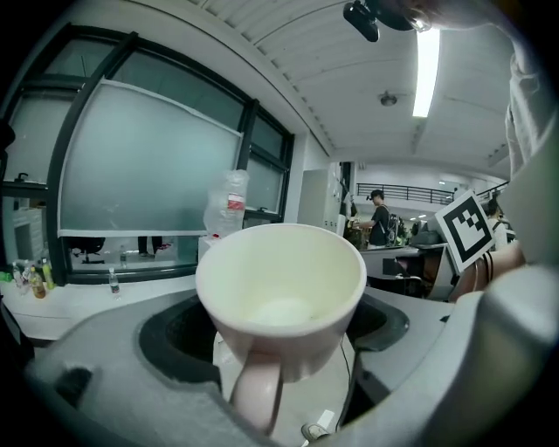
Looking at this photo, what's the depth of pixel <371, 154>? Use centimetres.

223.3cm.

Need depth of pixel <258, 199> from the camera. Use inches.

69.4in.

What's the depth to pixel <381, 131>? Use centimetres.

171.5cm.

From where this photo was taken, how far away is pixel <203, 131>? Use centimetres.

103.5cm.

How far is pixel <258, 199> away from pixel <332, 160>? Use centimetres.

212.1cm.

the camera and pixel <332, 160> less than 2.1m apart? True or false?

False.

